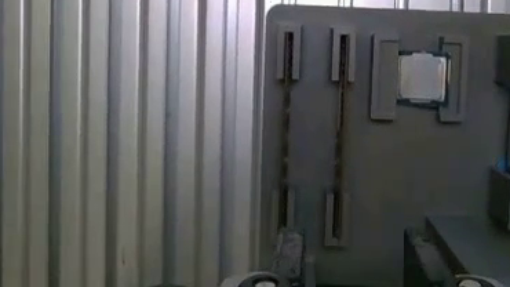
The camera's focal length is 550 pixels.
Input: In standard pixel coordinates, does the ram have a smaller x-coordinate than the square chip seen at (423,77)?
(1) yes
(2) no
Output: 1
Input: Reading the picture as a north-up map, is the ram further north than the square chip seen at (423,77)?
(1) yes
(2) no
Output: 2
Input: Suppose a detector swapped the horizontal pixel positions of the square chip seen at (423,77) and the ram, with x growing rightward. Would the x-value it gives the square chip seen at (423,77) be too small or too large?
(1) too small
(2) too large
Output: 1
